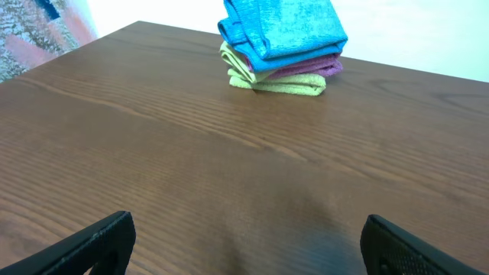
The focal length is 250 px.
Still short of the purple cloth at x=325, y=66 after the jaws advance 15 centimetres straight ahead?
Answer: Yes.
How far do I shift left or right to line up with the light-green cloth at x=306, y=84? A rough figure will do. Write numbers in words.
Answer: Ten centimetres right.
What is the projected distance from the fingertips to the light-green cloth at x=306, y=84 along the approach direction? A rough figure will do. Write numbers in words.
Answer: Thirty-five centimetres.
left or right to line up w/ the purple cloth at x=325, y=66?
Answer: Right.
